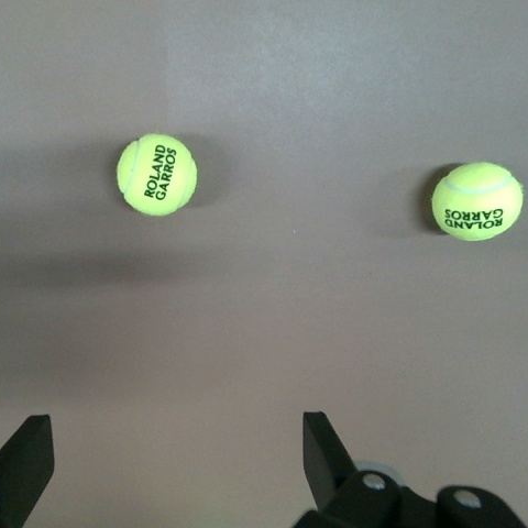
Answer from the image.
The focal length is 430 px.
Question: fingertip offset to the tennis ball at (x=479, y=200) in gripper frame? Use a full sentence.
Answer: Measured from the fingertips in the gripper frame, the tennis ball at (x=479, y=200) lies 24.1 centimeters right, 9.2 centimeters up and 19.8 centimeters forward.

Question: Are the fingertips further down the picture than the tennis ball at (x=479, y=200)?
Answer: Yes.

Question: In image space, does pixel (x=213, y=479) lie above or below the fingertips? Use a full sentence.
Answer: Pixel (x=213, y=479) appears below the fingertips in the image.

